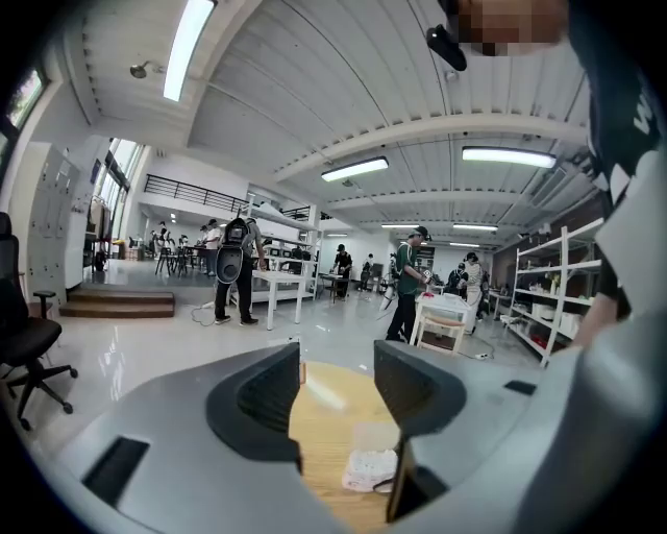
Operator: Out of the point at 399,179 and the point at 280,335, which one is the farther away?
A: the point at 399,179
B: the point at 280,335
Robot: A
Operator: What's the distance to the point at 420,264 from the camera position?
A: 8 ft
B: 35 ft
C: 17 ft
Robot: C
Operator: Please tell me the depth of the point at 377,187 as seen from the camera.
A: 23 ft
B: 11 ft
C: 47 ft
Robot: B
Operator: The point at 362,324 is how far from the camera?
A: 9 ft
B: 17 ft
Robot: A
